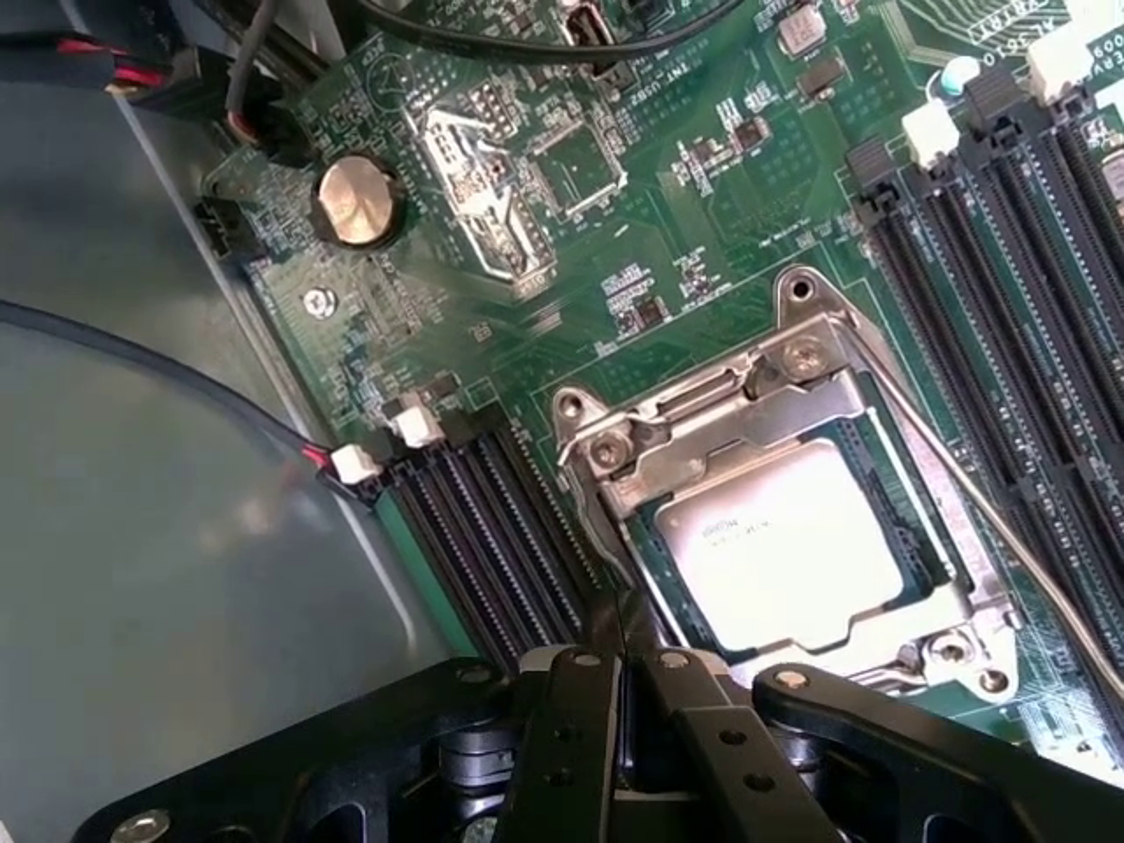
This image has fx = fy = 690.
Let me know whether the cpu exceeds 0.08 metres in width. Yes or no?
No

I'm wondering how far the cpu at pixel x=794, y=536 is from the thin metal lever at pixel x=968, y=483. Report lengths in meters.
0.036 metres

